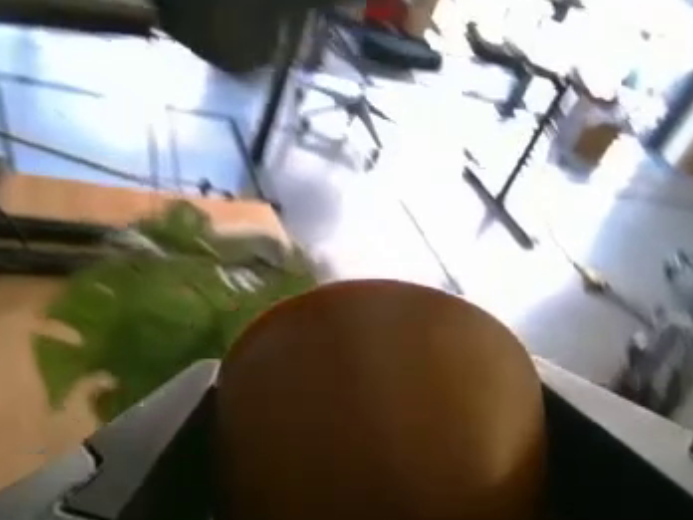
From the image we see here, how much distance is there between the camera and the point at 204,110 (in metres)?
3.04

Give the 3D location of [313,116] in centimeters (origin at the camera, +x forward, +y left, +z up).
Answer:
(337.9, 17.6, 75.1)

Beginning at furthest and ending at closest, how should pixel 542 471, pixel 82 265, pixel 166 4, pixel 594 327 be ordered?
pixel 594 327 > pixel 82 265 > pixel 166 4 > pixel 542 471

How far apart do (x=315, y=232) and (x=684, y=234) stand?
2.57 metres

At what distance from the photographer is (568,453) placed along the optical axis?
0.09 metres

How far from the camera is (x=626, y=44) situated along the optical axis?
13.629 feet

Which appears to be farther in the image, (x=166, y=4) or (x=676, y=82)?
(x=676, y=82)

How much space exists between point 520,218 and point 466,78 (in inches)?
41.41

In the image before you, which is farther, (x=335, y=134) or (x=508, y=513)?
(x=335, y=134)

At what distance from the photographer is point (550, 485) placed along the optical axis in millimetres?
89

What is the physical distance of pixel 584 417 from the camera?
82mm

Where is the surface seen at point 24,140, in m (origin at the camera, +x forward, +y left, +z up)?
(2.306, 1.184, 0.440)

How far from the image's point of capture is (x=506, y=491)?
7.9 centimetres

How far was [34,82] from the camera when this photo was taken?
267.4 cm

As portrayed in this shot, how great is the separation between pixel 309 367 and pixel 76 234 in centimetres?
66.0

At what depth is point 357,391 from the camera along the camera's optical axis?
78mm

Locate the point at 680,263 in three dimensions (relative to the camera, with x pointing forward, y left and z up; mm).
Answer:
(3380, -1713, -21)

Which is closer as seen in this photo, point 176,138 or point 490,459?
point 490,459

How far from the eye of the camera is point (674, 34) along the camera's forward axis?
418.4cm

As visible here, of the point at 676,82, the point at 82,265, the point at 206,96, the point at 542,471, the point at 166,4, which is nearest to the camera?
the point at 542,471

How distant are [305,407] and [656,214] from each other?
4.45 m

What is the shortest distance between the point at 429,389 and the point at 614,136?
4375 millimetres

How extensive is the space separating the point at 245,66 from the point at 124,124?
2.73 m
